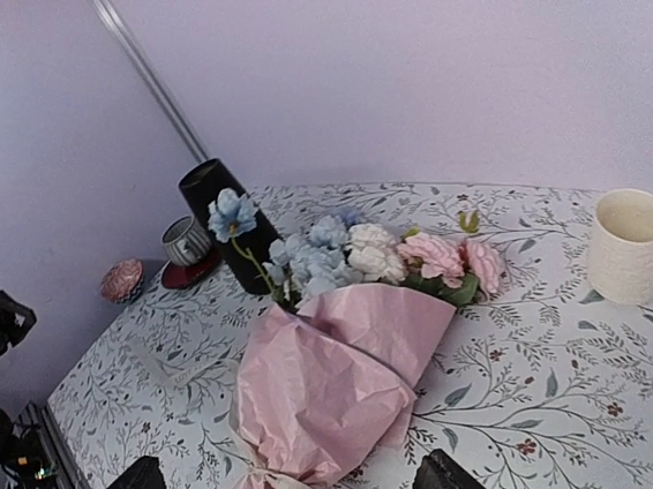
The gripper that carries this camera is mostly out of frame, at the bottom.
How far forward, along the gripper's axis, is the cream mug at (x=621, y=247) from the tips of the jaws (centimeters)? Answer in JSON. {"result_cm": 19.4}
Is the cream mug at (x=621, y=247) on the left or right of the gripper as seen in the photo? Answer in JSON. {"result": "right"}
